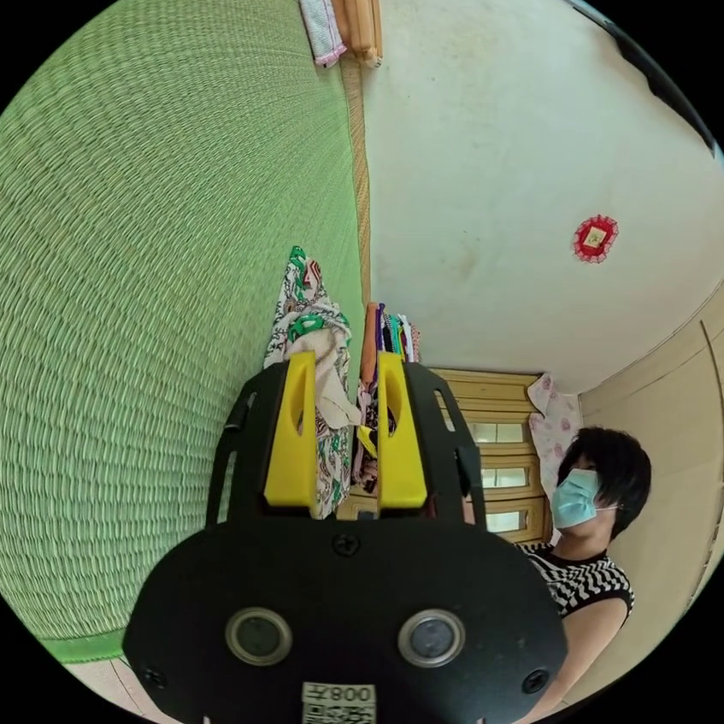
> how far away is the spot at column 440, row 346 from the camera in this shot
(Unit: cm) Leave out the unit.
227
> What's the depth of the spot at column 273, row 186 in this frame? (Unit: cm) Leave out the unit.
22
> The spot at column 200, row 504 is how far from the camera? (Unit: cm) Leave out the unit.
14
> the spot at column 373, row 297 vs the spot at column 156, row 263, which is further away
spot at column 373, row 297
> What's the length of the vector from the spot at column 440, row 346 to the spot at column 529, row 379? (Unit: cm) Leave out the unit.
128
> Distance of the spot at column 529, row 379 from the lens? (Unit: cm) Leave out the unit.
247
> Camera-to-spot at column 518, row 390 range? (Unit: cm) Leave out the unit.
244
